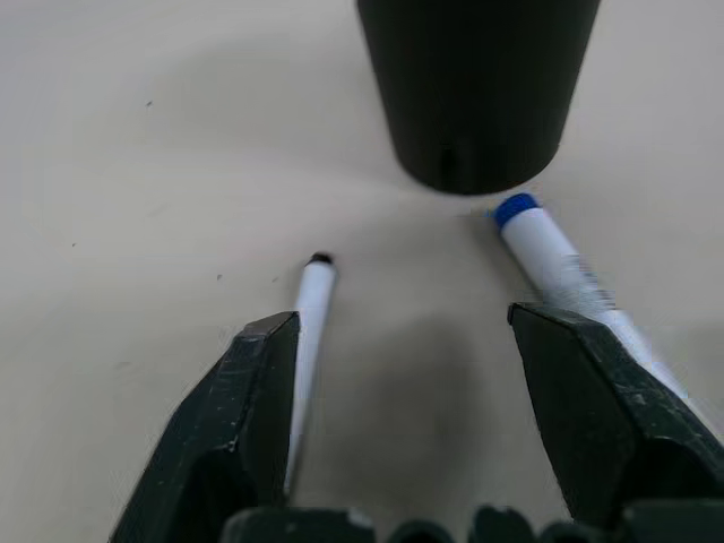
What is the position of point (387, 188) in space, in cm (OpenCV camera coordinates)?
(0.9, -3.0, 15.8)

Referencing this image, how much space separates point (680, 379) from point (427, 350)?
0.197 feet

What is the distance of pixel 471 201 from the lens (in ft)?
0.49

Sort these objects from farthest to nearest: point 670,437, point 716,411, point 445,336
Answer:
1. point 445,336
2. point 716,411
3. point 670,437

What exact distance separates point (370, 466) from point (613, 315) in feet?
0.23

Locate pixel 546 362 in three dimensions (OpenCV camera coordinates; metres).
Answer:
(0.037, 0.018, 0.089)

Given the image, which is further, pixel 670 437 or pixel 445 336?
pixel 445 336

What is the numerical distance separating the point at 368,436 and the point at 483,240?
6.9 centimetres

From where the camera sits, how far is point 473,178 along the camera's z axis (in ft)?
0.47

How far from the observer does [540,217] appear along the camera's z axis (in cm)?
12.8

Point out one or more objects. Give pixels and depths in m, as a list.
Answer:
- dark-tipped marker [308,341]: 0.126 m

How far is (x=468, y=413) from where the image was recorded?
10.9 cm

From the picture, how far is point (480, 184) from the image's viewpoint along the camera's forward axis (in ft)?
0.48

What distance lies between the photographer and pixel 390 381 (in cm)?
11.8

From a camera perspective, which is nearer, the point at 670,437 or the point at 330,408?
the point at 670,437

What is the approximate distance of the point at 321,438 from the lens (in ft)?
0.37

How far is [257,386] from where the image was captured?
0.07m

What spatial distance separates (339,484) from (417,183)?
0.10 meters
